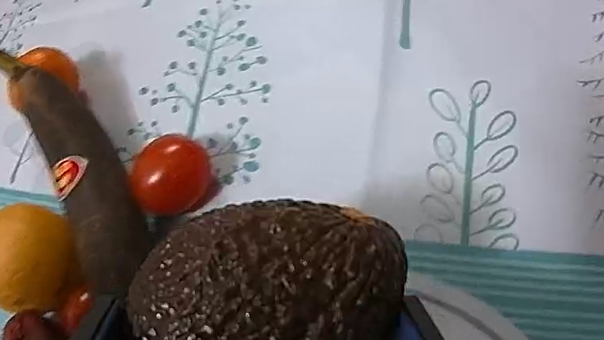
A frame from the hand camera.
The cherry tomato located at (173, 168) or the avocado: which is more compact in the real world?
the cherry tomato
Where the yellow stickered fruit located at (24, 251) is the reference, is the cherry tomato located at (173, 168) right or left of it in the photo?
right
Horizontally in the photo, is the path from the yellow stickered fruit located at (24, 251) to the avocado to the right or to the left?
right
